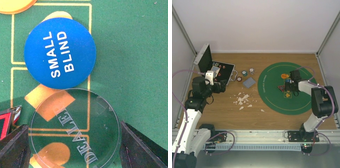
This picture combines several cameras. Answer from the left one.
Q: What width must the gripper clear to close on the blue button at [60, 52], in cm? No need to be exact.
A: 5 centimeters.
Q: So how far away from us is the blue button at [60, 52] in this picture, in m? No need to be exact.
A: 0.09 meters.
